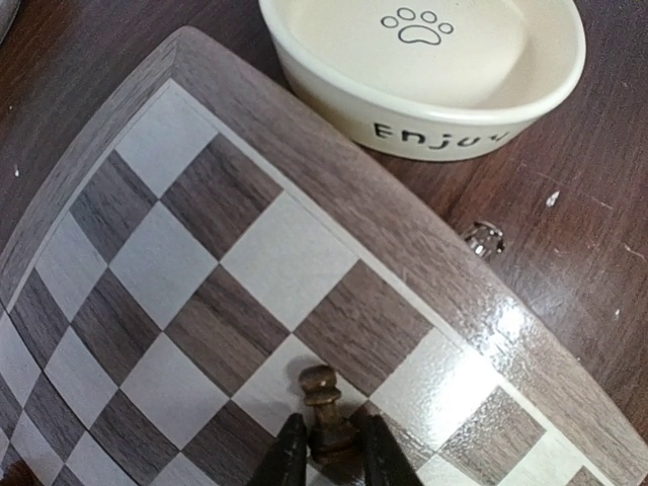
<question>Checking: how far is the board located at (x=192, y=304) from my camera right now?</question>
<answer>9.9cm</answer>
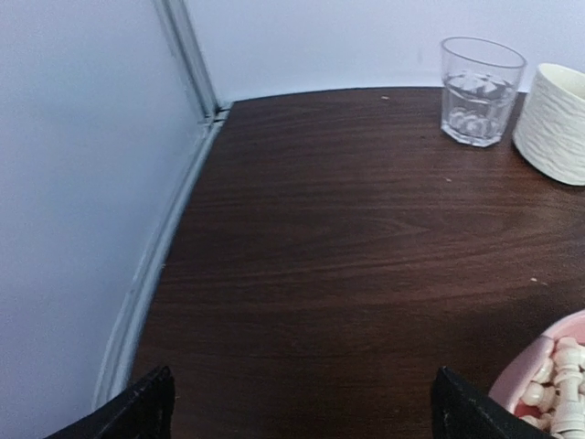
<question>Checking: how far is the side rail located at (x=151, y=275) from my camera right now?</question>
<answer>22.6cm</answer>
